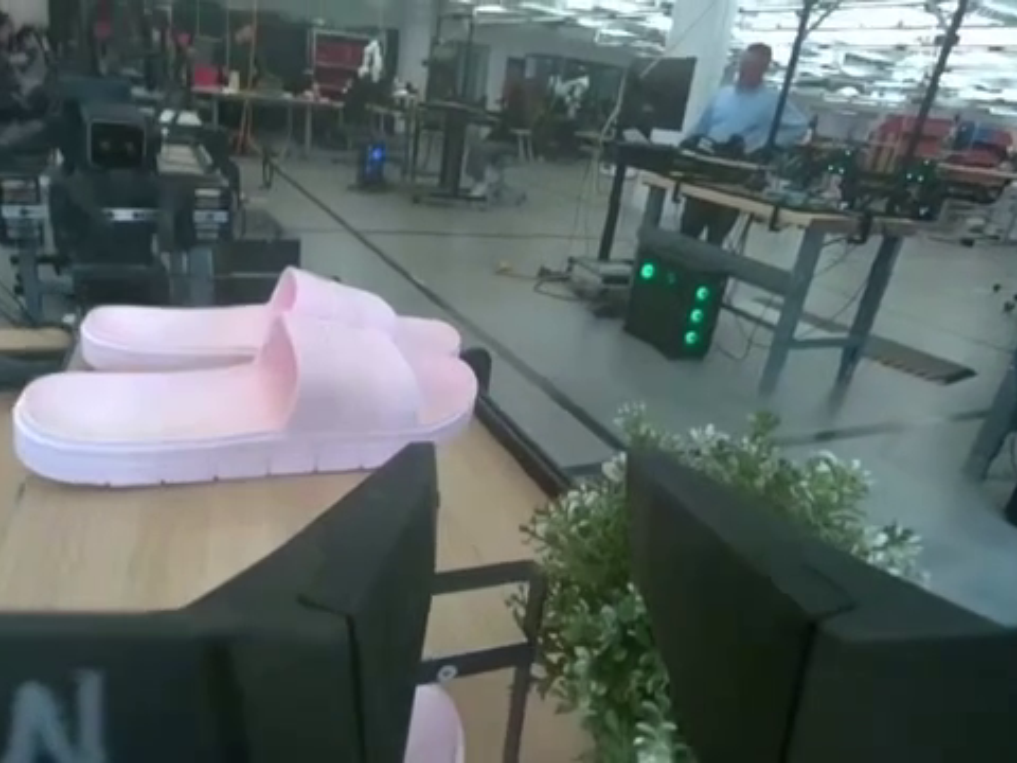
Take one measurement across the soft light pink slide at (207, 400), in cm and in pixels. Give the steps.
True size ~ 25.1 cm
Endpoints: (13, 416), (475, 380)
Size in pixels = sqrt((475 - 13)**2 + (416 - 380)**2) = 463 px
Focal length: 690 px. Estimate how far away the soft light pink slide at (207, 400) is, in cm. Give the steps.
Distance from the camera = focal length * true size / size in pixels = 690 * 25.1 / 463 = 37.4 cm
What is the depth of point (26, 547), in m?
0.290
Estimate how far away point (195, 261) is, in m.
0.600
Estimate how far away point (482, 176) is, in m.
4.827
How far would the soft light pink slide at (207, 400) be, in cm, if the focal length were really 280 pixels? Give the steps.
Distance from the camera = focal length * true size / size in pixels = 280 * 25.1 / 463 = 15.2 cm
